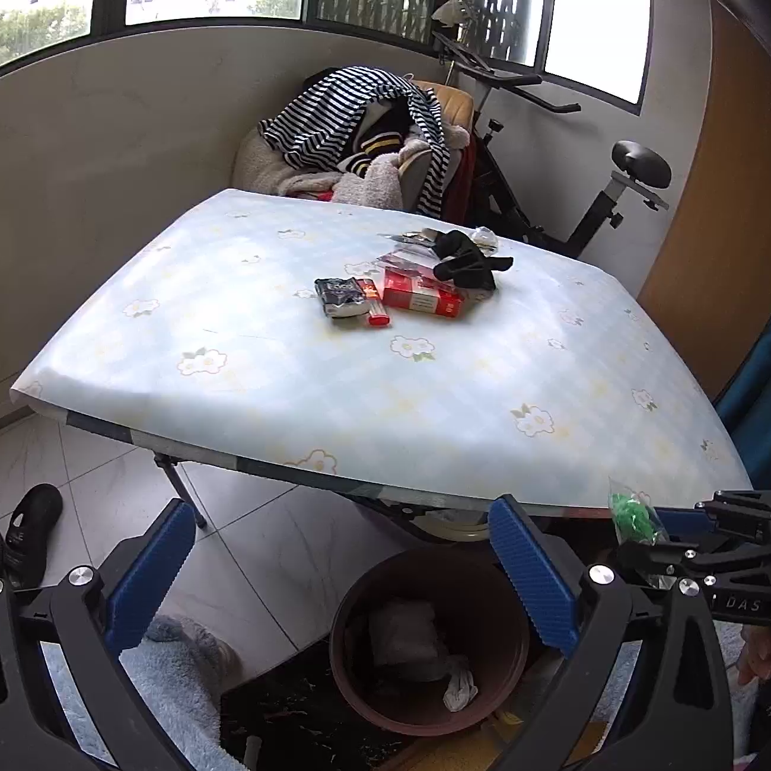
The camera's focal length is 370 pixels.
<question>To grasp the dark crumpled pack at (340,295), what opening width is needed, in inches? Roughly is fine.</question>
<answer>~2 in</answer>
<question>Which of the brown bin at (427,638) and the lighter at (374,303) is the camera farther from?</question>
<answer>the brown bin</answer>
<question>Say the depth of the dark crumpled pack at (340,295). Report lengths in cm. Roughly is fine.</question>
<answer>~37 cm</answer>
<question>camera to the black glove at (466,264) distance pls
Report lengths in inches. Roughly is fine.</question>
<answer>~15 in</answer>
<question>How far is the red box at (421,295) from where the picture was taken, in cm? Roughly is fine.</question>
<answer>~38 cm</answer>
